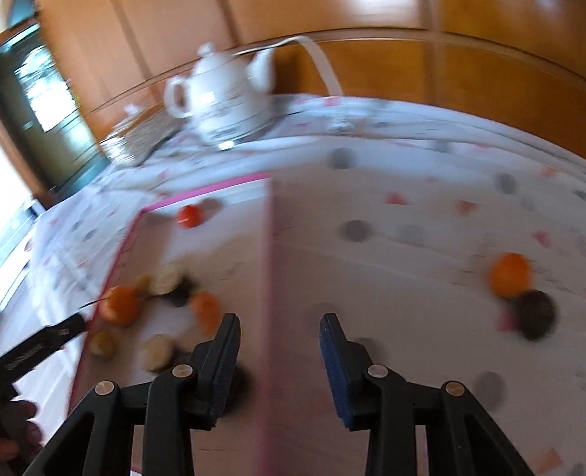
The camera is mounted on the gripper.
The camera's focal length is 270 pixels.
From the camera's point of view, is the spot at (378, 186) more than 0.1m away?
Yes
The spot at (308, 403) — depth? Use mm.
It's about 153mm away.
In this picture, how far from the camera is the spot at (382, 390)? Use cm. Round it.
Looks like 6cm.
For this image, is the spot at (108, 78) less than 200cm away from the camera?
Yes
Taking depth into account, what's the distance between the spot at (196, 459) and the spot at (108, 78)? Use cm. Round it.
Roughly 115cm in a straight line.
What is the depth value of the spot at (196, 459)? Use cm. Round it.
I'd estimate 13cm.
